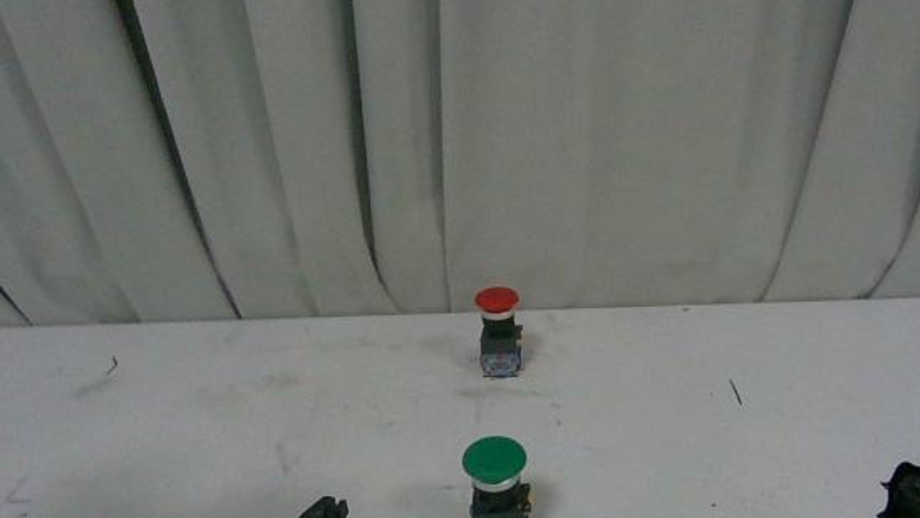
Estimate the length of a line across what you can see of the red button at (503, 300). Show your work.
True size ≈ 3.6 cm
Endpoints: (476, 300), (518, 300)
Apparent size = 518 − 476 = 42 px
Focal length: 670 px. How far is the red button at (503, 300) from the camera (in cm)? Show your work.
Distance from the camera = focal length × true size / apparent size = 670 × 3.6 / 42 = 57.4 cm
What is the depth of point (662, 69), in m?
0.56
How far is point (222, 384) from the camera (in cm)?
60.8
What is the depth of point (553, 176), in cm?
61.2
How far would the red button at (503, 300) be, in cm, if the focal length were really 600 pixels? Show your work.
Distance from the camera = focal length × true size / apparent size = 600 × 3.6 / 42 = 51.4 cm
